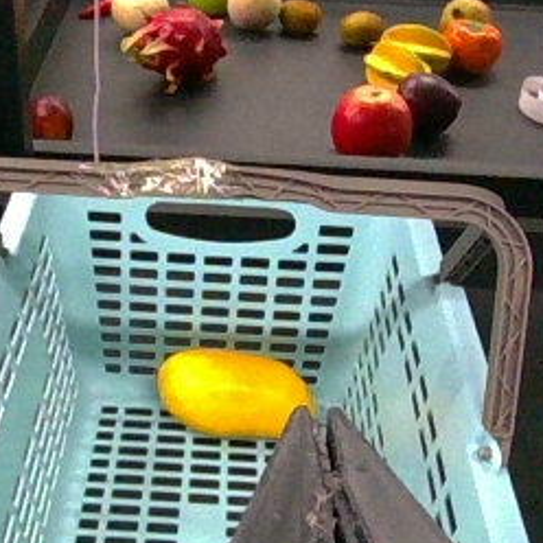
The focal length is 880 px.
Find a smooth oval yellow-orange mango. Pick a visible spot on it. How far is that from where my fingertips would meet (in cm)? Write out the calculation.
Where the fingertips would meet: at (309, 427), depth ≈ 10.2 cm
Smooth oval yellow-orange mango: at (224, 393), depth ≈ 65.9 cm
Forward = object depth - fingertip depth = 65.9 - 10.2 = 55.7 cm
Right of the fingertips ≈ -0.8 cm
Down from the fingertips ≈ 7.5 cm
Distance = √(forward² + right² + down²) = √(55.7² + (-0.8)² + 7.5²) = 56.2 cm
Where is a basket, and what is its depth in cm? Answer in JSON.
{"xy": [53, 524], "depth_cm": 60.5}
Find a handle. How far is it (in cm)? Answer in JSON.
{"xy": [193, 178], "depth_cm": 40.1}
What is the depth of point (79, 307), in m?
0.683
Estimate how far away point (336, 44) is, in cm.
139.2
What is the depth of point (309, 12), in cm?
140.1
